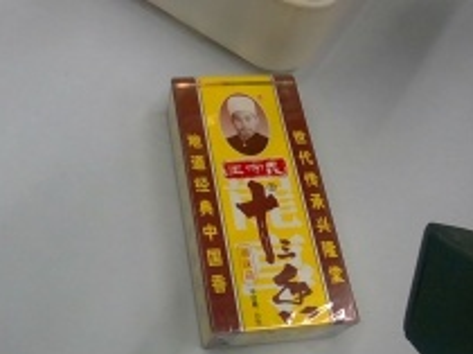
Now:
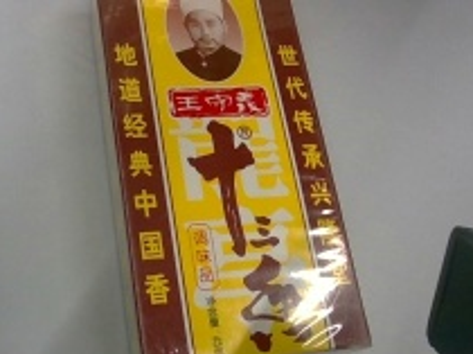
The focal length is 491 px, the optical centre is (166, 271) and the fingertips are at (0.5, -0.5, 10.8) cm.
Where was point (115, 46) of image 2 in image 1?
[188, 135]
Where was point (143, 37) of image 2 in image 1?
[205, 129]
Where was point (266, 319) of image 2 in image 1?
[288, 302]
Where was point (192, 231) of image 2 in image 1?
[240, 248]
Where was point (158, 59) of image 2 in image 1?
[215, 143]
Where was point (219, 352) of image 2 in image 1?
[259, 322]
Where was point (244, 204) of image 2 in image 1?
[272, 231]
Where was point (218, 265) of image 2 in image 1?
[257, 269]
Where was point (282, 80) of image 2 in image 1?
[296, 153]
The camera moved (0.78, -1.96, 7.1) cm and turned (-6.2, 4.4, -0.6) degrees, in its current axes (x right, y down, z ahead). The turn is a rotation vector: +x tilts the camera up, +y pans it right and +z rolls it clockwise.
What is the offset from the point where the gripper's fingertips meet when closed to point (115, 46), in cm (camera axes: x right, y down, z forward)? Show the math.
Same point in image 1: (188, 135)
Lens distortion: small
Corrected for the turn = (188, 135) rotated by (6.2, -4.4, 0.6) degrees = (152, 76)
Parallax in x = 152 − 115 = 37 px
Pixels from centre = 152 − 166 = -14 px
Depth = (focal length × move right − pixels from centre × move ahead) / parallax = (491 × 0.78 − (-14) × 7.1) / 37 = (382.98 − (-99.4)) / 37 = 482.38 / 37 = 13.0 cm
Right of the camera = (x − centre x) × depth / focal length = (115 − 166) × 13.0 / 491 = -1.4 cm
Down from the camera = (y − centre y) × depth / focal length = (46 − 271) × 13.0 / 491 = -6.0 cm
From the fingertips = (right, down, depth) − fingertips = (-1.4, -6.0, 13.0) − (0.5, -0.5, 10.8) = (-1.9, -5.5, 2.2) cm
Between the fingers? no
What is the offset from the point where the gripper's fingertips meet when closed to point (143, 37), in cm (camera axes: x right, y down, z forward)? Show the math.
Same point in image 1: (205, 129)
Lens distortion: small
Corrected for the turn = (205, 129) rotated by (6.2, -4.4, 0.6) degrees = (170, 70)
Parallax in y = 70 − 37 = 33 px
Pixels from centre = 70 − 271 = -201 px
Depth = (focal length × move down − pixels from centre × move ahead) / parallax = (491 × (-1.96) − (-201) × 7.1) / 33 = (-962.36 − (-1427.1)) / 33 = 464.74 / 33 = 14.1 cm
Right of the camera = (x − centre x) × depth / focal length = (143 − 166) × 14.1 / 491 = -0.7 cm
Down from the camera = (y − centre y) × depth / focal length = (37 − 271) × 14.1 / 491 = -6.7 cm
From the fingertips = (right, down, depth) − fingertips = (-0.7, -6.7, 14.1) − (0.5, -0.5, 10.8) = (-1.2, -6.2, 3.3) cm
Between the fingers? no
